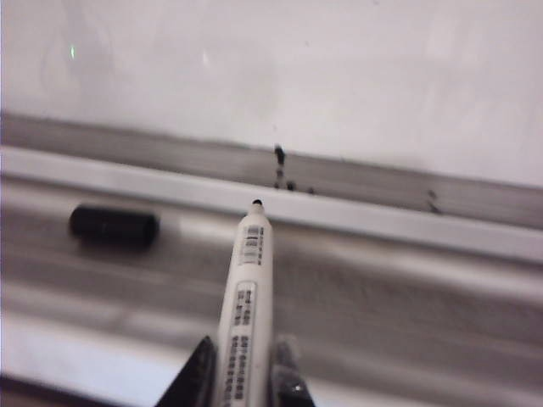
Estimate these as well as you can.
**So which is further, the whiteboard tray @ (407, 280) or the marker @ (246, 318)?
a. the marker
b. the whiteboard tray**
b.

